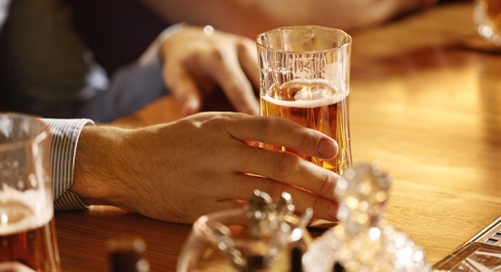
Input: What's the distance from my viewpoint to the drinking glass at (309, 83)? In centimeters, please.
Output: 101.3
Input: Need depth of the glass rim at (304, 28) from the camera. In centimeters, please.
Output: 105.9
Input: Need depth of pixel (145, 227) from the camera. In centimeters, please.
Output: 99.5
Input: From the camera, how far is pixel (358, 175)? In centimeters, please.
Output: 75.5
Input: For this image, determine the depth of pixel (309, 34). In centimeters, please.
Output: 105.6
